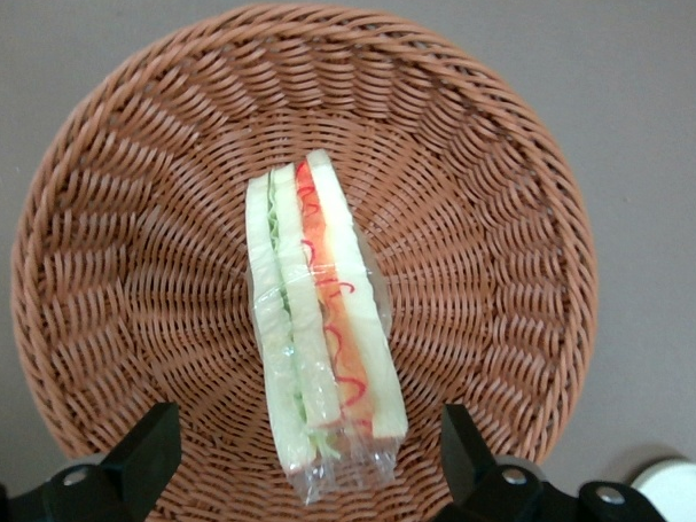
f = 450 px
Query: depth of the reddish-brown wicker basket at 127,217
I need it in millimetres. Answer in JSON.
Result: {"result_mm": 255}
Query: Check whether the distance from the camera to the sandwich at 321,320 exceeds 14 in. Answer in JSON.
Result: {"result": false}
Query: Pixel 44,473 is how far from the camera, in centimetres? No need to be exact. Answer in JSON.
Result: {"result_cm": 28}
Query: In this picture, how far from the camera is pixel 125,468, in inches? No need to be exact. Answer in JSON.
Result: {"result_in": 4}
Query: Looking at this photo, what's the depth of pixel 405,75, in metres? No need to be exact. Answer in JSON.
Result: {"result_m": 0.22}
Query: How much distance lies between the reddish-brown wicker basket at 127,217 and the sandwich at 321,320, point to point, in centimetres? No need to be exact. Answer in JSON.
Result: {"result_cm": 15}
